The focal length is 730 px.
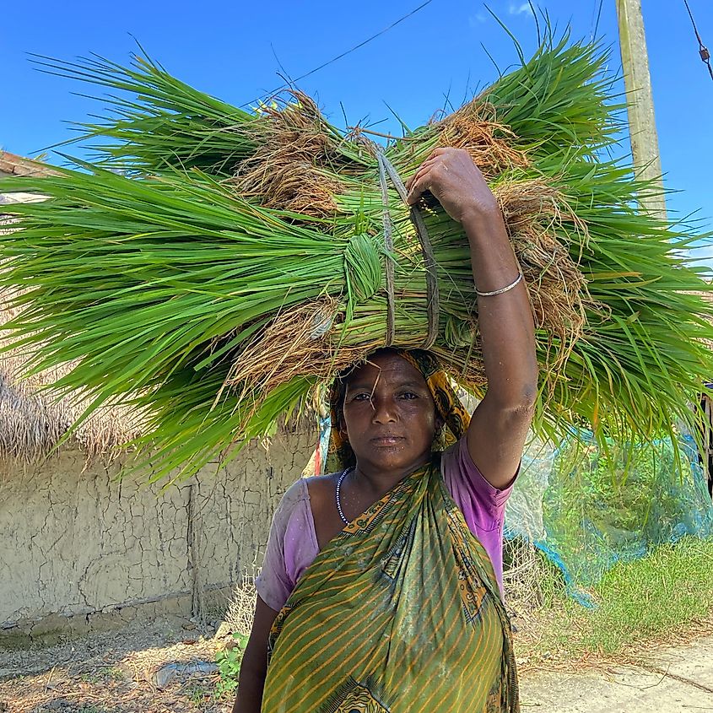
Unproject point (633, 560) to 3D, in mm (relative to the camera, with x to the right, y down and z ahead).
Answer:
(2053, 1515, 5449)

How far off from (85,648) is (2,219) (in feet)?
14.2

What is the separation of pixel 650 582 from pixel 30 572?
13.8ft

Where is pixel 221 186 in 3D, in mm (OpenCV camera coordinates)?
(-266, -335, 1445)

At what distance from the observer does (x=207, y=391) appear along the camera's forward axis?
1.53 m

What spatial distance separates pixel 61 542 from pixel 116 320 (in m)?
4.27

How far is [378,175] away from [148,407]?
28.9 inches

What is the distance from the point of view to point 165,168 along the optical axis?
164 cm

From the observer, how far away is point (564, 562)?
514 cm

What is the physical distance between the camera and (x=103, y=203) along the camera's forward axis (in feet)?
4.43

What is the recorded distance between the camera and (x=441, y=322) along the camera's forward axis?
1440 millimetres

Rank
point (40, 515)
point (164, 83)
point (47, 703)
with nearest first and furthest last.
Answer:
1. point (164, 83)
2. point (47, 703)
3. point (40, 515)

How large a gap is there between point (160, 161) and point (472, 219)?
2.48 ft

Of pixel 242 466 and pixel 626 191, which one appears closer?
pixel 626 191

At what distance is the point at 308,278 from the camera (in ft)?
4.49

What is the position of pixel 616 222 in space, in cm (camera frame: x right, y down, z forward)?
(52, -27, 147)

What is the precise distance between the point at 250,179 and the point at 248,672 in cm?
114

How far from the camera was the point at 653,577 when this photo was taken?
5.12 m

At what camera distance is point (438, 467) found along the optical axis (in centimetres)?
159

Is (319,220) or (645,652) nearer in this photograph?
(319,220)

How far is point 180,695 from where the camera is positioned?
14.0 feet

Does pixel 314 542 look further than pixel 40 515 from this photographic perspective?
No

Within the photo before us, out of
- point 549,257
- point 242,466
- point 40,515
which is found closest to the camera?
point 549,257
